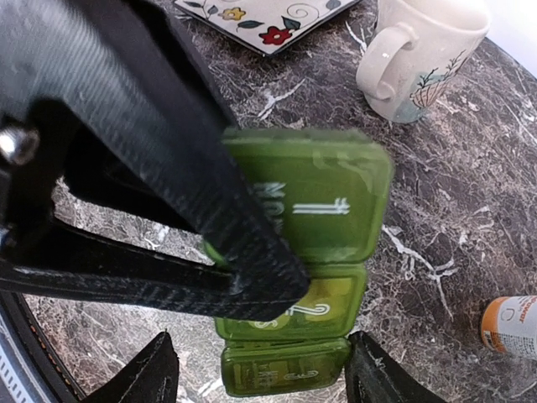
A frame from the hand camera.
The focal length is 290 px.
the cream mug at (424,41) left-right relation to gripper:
right
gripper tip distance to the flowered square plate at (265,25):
349 mm
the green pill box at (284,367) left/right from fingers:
7 mm to the right
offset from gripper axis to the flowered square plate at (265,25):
4 mm to the right, 151 mm up
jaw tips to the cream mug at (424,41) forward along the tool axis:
127 mm
